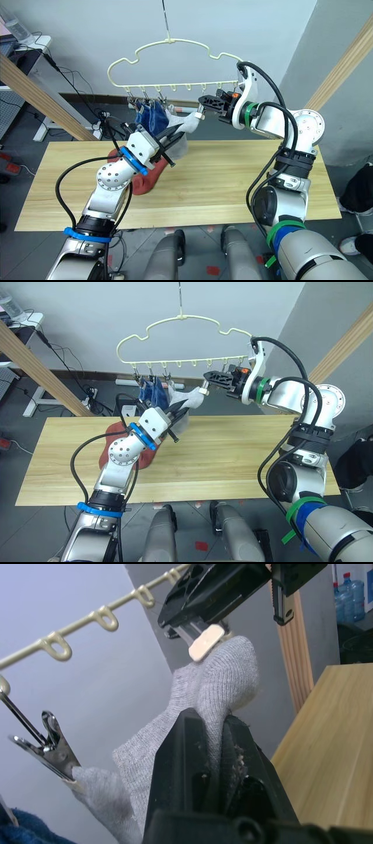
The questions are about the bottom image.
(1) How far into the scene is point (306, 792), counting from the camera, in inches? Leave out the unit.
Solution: 9.4
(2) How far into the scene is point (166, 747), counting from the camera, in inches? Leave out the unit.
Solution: 2.9
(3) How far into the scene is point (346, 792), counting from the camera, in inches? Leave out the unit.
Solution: 9.1
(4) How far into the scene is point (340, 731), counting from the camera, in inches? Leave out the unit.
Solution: 11.7
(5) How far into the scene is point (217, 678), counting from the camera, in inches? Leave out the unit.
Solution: 3.5
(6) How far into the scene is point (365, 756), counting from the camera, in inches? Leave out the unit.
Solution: 10.2
